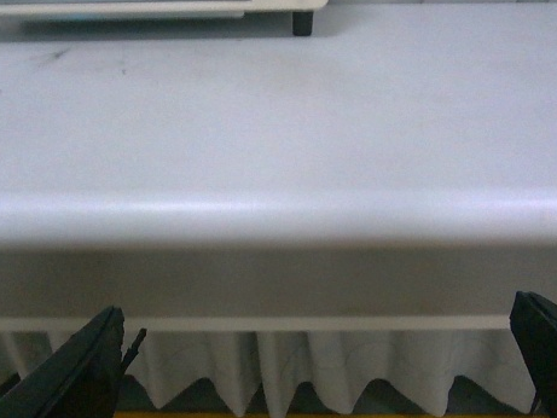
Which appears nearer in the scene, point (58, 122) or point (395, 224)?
point (395, 224)

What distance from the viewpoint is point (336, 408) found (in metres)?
0.961

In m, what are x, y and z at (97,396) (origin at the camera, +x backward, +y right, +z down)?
(-0.085, -0.033, 0.034)

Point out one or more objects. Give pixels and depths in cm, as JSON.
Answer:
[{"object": "white table", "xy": [260, 111], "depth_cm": 33.5}]

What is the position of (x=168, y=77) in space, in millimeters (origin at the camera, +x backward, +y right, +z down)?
(-383, -89, -106)

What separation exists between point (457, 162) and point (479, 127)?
54 mm

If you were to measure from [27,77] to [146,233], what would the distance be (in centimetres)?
24.7

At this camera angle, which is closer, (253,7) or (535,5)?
(253,7)

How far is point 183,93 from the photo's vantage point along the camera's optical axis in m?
0.359

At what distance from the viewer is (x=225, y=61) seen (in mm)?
408

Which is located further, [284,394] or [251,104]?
[284,394]

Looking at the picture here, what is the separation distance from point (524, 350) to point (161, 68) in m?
0.364

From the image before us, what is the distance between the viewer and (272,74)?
38.5cm

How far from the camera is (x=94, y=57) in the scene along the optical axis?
0.426 metres

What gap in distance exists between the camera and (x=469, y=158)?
270 millimetres

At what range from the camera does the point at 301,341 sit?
2.866 ft

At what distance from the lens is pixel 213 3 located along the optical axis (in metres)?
0.431

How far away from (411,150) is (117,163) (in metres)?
0.170
